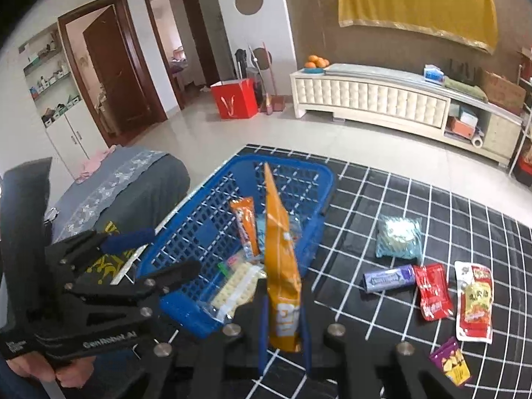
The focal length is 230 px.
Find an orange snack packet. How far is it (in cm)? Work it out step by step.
Position in the image: (281, 261)
Opposite edges: (264, 258), (295, 256)
Span in pixels = sqrt((295 - 264)**2 + (258 - 256)**2) = 31 px
Actual span ~ 1.4 cm
Depth = focal length * actual span / span in pixels = 230 * 1.4 / 31 = 10.4 cm
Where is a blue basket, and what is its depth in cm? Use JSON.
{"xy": [202, 232], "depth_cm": 32.7}
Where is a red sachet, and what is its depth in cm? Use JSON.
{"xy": [431, 277], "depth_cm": 29.5}
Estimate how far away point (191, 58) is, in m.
2.800
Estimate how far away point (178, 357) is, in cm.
6.5
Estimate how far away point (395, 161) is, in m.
1.179
